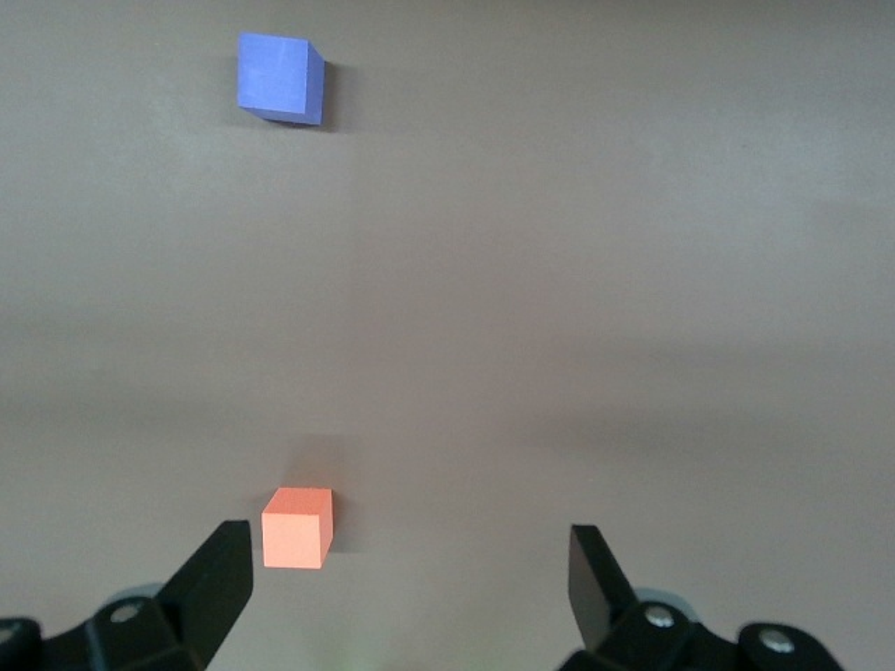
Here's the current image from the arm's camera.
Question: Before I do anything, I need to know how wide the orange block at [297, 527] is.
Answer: 76 mm.

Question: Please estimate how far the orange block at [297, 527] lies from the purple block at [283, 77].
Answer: 434 mm.

